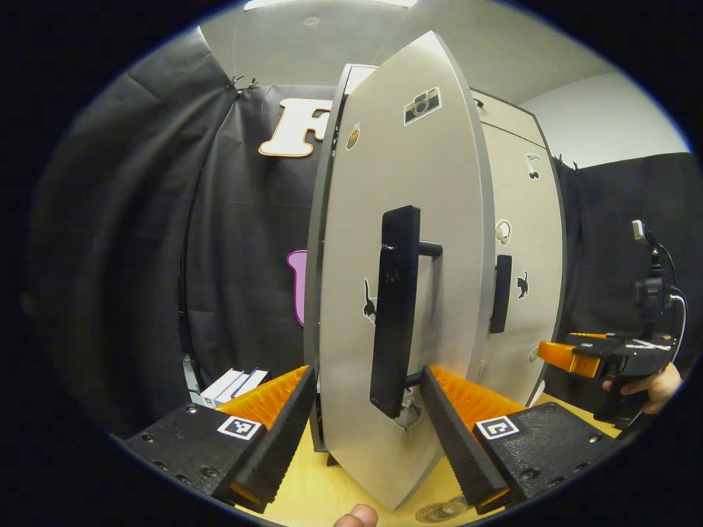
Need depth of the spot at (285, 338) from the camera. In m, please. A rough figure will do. 0.70 metres
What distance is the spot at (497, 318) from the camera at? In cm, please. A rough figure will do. 31 centimetres
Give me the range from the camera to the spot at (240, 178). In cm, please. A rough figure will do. 65 centimetres
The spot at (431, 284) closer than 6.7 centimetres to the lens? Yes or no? no
